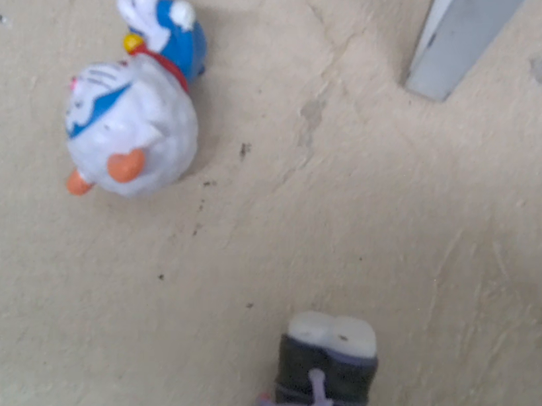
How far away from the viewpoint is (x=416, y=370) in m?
0.11

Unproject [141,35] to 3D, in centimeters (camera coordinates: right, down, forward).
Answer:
(-3.1, -3.7, 11.6)

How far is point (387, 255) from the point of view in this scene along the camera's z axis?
12.0 cm

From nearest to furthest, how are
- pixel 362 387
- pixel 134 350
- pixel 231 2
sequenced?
pixel 362 387 < pixel 134 350 < pixel 231 2

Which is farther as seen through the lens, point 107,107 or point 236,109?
point 236,109

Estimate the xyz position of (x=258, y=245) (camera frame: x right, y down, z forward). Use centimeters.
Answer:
(-0.3, 1.1, 12.0)

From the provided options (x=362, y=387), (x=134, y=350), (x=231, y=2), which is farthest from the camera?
(x=231, y=2)

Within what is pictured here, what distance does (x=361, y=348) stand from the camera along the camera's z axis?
94 millimetres

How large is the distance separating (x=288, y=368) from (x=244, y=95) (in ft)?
0.23

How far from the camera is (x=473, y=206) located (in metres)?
0.12

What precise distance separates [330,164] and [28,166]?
8.1 cm

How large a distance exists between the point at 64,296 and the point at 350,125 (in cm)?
8.8

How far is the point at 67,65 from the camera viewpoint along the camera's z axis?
0.435 feet

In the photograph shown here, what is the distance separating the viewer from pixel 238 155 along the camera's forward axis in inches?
4.93

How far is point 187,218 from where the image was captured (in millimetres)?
122

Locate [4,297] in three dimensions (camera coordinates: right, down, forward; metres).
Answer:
(-0.069, 0.024, 0.119)

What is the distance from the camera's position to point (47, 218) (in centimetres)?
12.3

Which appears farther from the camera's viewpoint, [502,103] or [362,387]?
[502,103]

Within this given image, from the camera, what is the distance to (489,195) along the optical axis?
0.405ft

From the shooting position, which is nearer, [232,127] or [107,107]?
[107,107]

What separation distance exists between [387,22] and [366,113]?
27 millimetres

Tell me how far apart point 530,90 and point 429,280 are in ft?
0.20

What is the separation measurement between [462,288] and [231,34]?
92 millimetres
